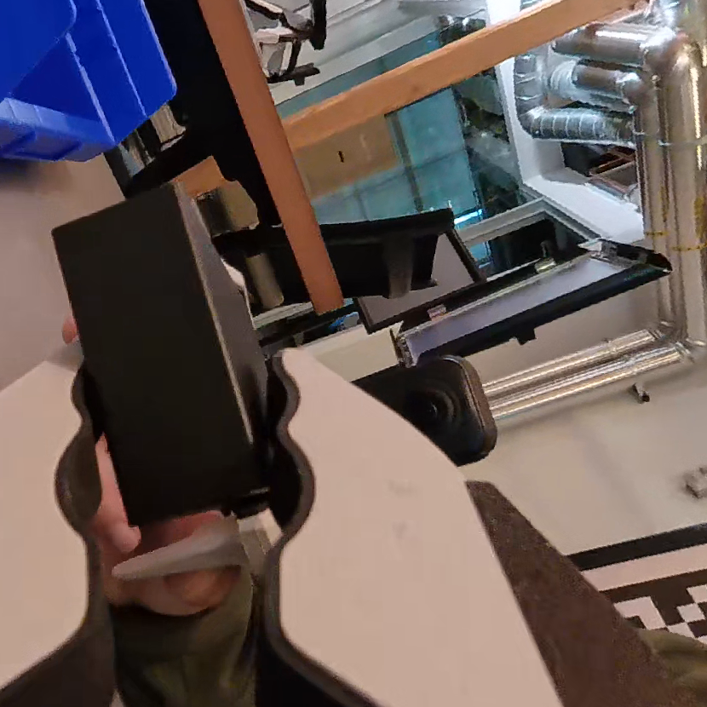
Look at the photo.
measured depth of point (189, 457) (metres):
0.107
more distant of point (695, 44) / point (171, 596):
point (695, 44)
Distance (point (171, 596), point (695, 44)) (metres):
3.809
sensor-to-point (235, 427) distance (metres):
0.108
depth at point (658, 6) (metres):
4.205
point (192, 417) observed depth (metres):
0.107
point (176, 213) z distance from camera (metres):
0.112
